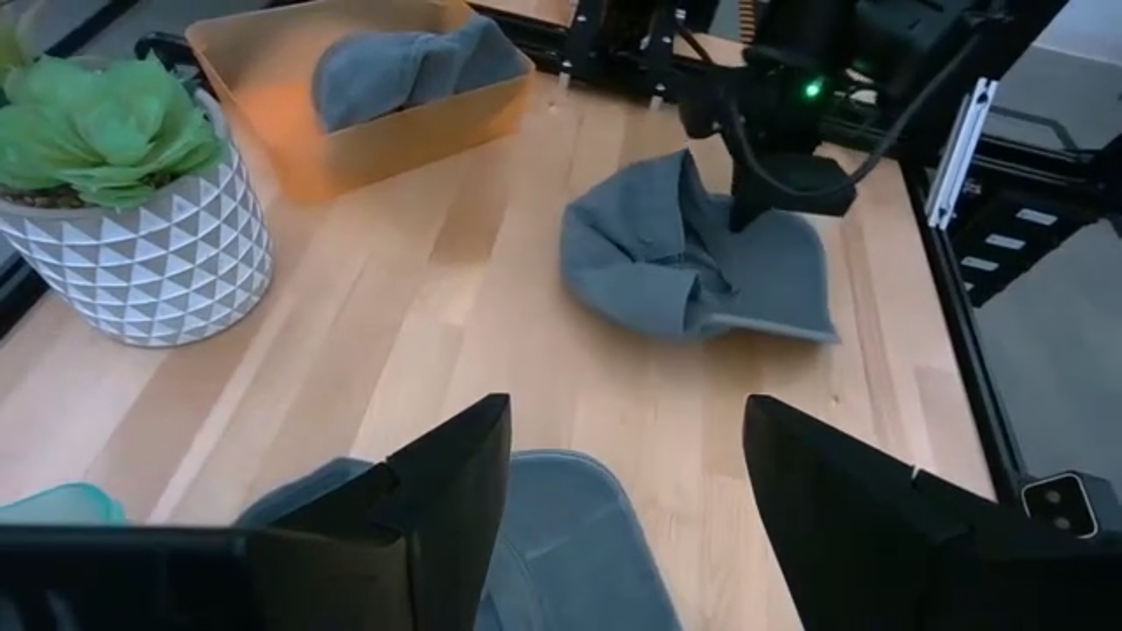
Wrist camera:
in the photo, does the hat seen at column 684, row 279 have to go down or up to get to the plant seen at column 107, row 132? up
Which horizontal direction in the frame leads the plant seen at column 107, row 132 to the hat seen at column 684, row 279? right
